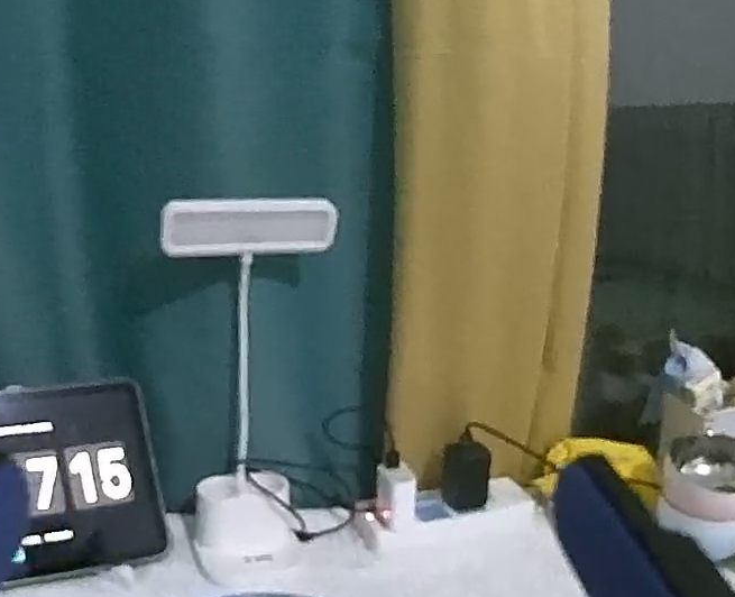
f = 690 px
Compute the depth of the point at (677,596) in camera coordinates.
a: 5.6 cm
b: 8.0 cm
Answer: b
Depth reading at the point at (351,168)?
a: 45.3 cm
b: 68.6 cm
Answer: b
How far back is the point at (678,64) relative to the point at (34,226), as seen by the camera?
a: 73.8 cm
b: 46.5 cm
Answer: b
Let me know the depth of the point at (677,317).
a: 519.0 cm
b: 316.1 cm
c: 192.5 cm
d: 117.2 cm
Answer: d
